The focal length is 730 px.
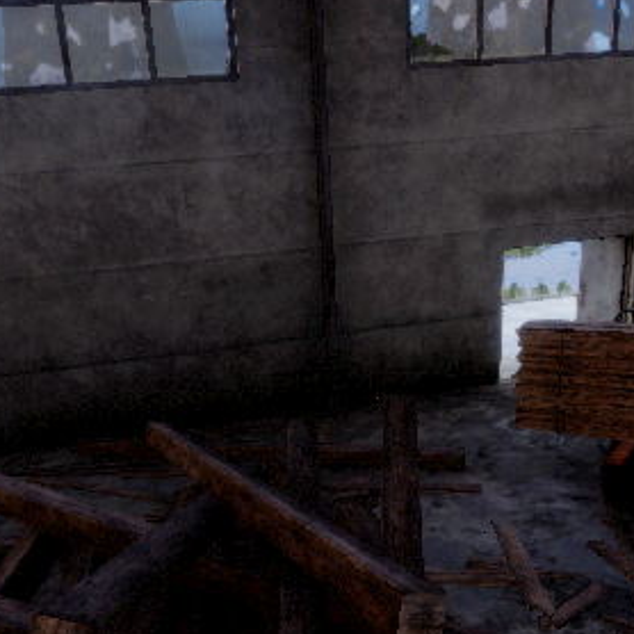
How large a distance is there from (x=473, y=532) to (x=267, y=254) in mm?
5396

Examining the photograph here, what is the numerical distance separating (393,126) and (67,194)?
4.74 m

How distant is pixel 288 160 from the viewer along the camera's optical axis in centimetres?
1094

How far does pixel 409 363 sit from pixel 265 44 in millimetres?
5082

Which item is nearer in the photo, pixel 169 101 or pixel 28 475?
pixel 28 475

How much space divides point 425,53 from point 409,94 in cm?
2486

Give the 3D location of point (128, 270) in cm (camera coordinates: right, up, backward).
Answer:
(-270, 61, -1049)

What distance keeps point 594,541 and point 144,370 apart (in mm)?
6619

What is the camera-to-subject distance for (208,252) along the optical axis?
1078cm

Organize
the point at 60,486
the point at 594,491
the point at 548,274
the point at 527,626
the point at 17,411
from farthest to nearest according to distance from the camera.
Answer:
the point at 548,274 → the point at 17,411 → the point at 60,486 → the point at 594,491 → the point at 527,626

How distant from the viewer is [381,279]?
11.6 m

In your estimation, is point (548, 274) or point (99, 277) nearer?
point (99, 277)

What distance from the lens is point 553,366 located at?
680 centimetres

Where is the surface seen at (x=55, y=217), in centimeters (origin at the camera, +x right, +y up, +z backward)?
(-359, 129, -1011)

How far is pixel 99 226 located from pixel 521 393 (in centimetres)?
626

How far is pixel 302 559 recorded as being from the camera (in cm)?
386

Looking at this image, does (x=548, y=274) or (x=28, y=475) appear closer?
(x=28, y=475)

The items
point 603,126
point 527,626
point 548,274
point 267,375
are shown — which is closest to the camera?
point 527,626

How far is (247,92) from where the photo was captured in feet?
34.9

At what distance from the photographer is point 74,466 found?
947 centimetres

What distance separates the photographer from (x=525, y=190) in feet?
39.6

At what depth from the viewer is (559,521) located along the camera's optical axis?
7411 mm

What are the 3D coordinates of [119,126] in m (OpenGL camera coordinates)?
(-2.68, 2.46, -10.21)
